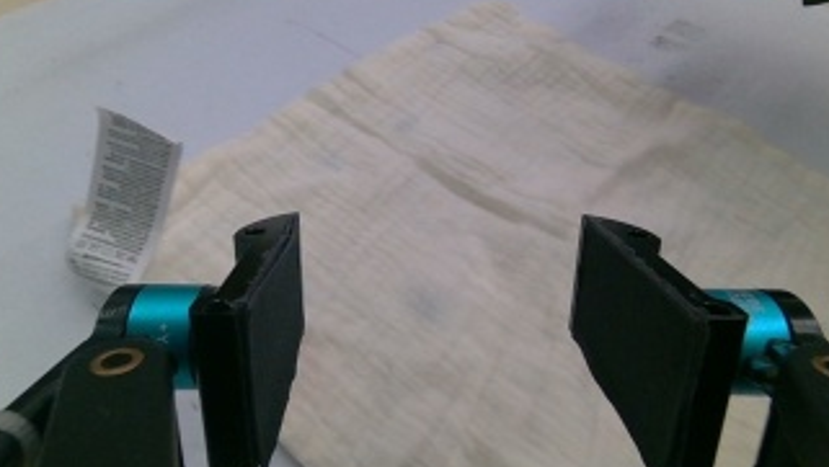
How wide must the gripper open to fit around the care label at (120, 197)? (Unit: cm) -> 3.0
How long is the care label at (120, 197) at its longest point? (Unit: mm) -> 63
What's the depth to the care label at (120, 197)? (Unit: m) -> 0.208
